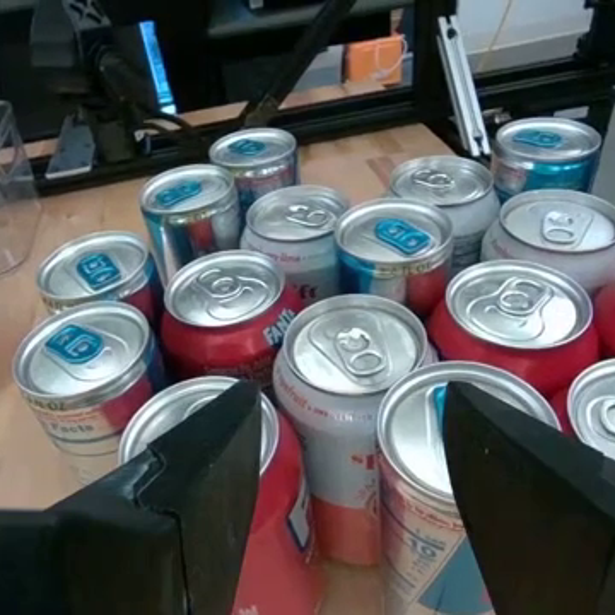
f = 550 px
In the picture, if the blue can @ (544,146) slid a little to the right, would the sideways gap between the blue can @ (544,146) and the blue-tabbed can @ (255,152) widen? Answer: yes
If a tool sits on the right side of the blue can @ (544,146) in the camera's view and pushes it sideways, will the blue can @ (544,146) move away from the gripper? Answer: no
